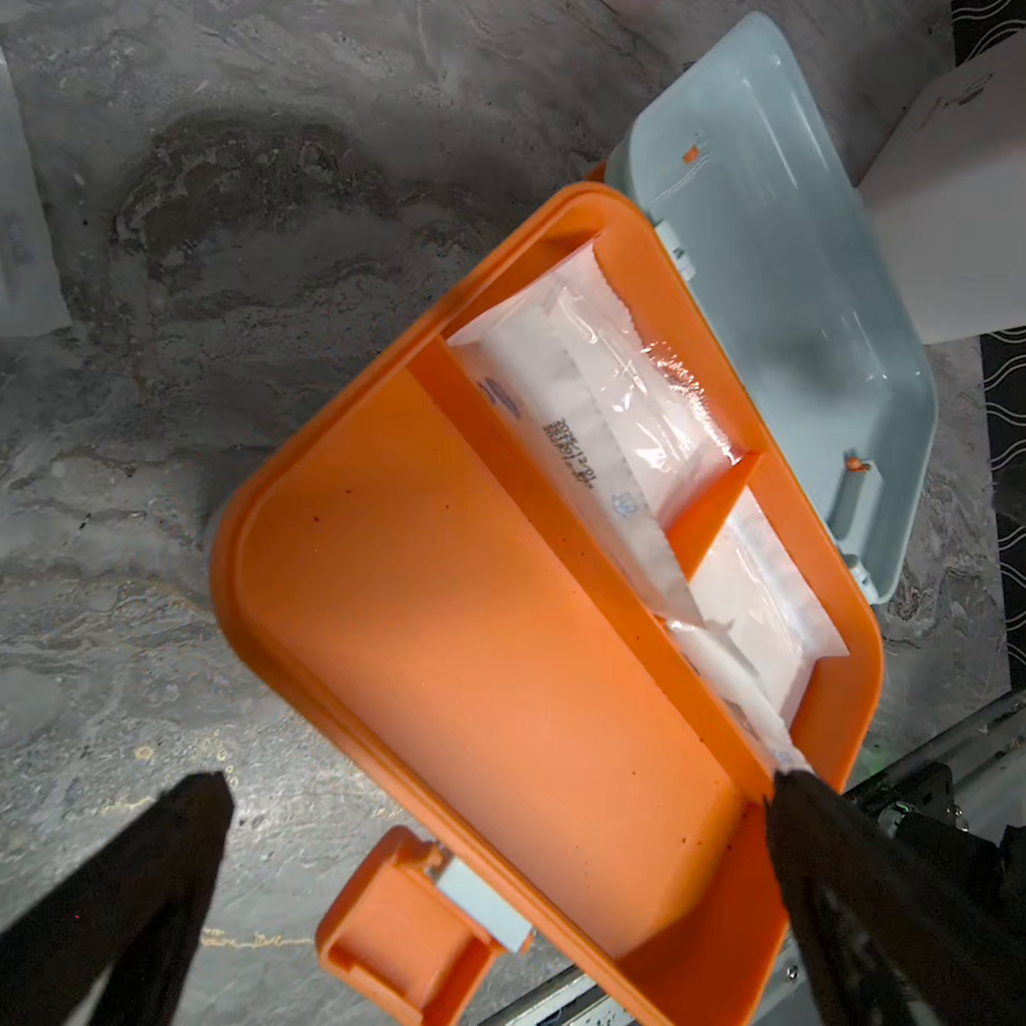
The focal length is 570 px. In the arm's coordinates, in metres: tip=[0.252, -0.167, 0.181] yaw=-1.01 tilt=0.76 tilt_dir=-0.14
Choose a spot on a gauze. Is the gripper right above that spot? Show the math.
Gauze: at (593, 417)
Where the gripper would land: (375, 712)
Error right in the image ≈ 0.048 m
Error up in the image ≈ 0.073 m
Image right, in the arm's axes = (cos(yaw), sin(yaw)) = (cos(-1.01), sin(-1.01)) = (0.532, -0.847)
Image up, in the arm's axes = (-sin(yaw), cos(yaw)) = (0.847, 0.532)
Move = error right * image right + error up * image up = 0.048 * (0.532, -0.847) + 0.073 * (0.847, 0.532) = (0.087, -0.002) m
New position = tip + move = (0.252, -0.167) + (0.087, -0.002) = (0.339, -0.169) m
Length of the move = sqrt(0.087^2 + (-0.002)^2) = 0.087 m
Lined up (within 0.02 m)? 0.087 >= 0.02, so no
